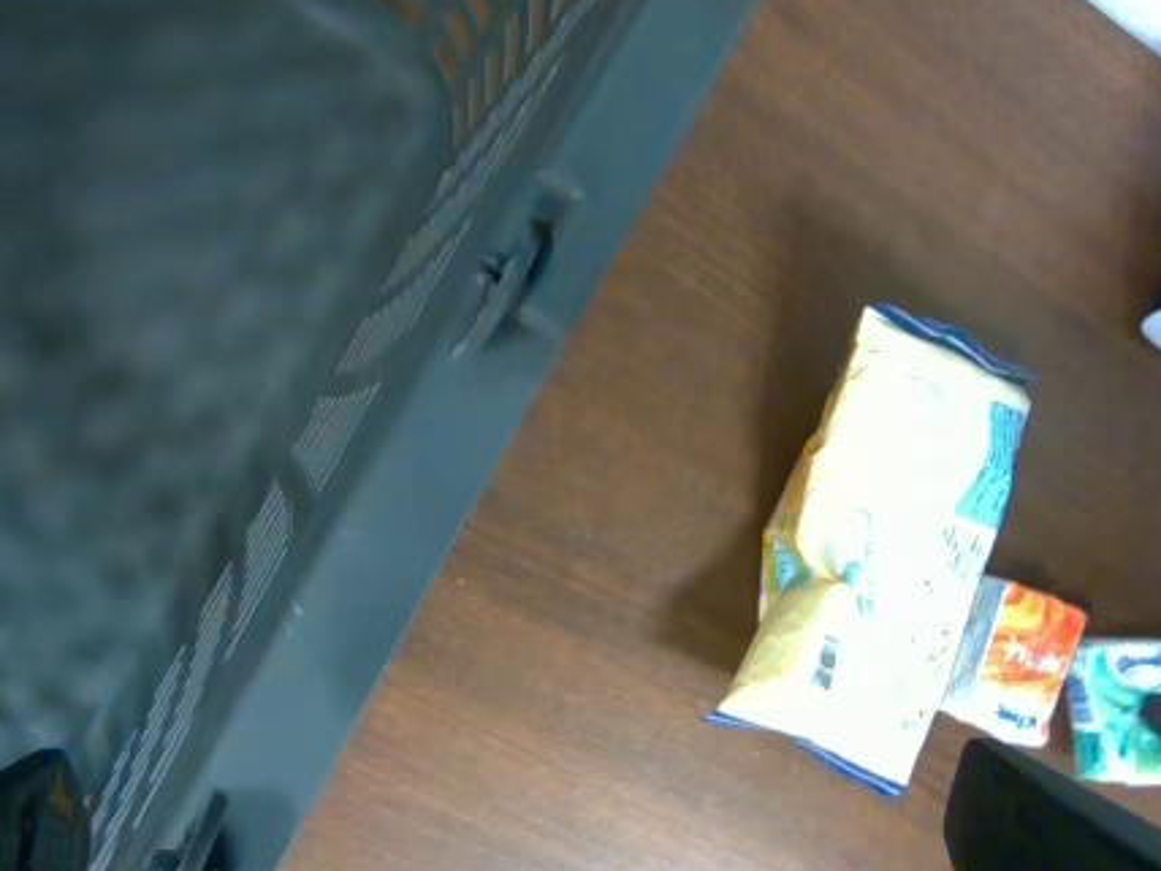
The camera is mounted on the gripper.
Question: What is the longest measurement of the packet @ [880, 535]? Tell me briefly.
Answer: The estimated length of the packet @ [880, 535] is 8.1 inches.

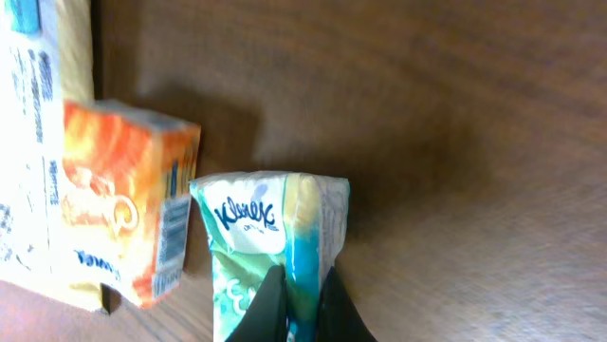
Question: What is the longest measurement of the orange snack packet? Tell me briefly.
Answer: The estimated length of the orange snack packet is 2.9 inches.

